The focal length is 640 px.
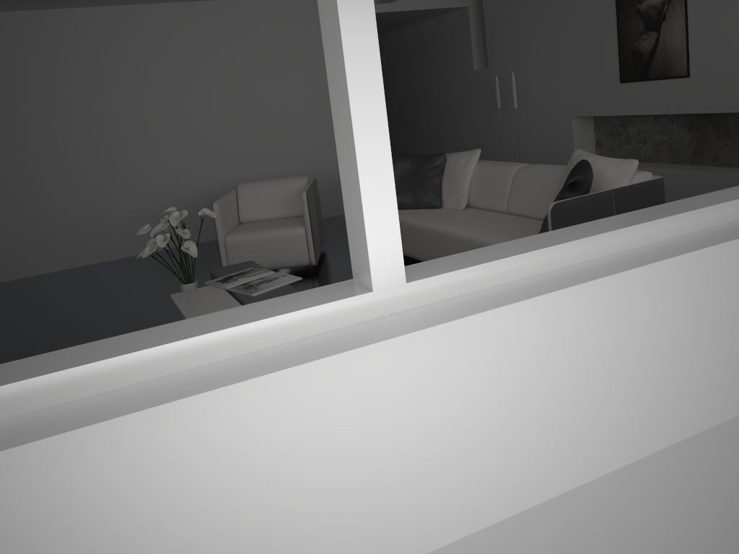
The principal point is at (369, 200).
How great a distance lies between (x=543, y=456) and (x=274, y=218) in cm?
388

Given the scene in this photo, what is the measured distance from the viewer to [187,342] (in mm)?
1205

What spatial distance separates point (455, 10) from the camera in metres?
8.10

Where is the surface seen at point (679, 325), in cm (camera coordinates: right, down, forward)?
(107, 43, 220)

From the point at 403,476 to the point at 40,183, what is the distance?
18.1 ft

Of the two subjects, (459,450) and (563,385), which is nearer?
(459,450)

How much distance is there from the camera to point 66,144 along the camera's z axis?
620cm

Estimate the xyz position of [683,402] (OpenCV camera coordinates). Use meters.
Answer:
(1.11, 0.72, 2.25)

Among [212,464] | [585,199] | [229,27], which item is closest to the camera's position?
[212,464]

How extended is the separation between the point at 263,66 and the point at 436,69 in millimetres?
2856

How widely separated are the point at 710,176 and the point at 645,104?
2.86ft

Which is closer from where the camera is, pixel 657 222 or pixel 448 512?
pixel 657 222

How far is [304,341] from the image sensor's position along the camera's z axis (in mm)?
1280

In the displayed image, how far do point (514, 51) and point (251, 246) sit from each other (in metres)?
3.94

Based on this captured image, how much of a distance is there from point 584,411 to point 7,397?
167 cm

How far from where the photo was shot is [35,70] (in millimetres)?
6030

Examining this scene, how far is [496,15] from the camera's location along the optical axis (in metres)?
7.38

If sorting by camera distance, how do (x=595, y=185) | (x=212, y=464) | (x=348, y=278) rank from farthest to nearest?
(x=348, y=278) → (x=595, y=185) → (x=212, y=464)

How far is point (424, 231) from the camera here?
4.63 meters

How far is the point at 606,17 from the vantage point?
19.3 ft

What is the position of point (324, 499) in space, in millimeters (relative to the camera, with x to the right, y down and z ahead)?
(-122, 805, 1712)

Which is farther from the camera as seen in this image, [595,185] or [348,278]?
[348,278]

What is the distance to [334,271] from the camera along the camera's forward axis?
5043 millimetres
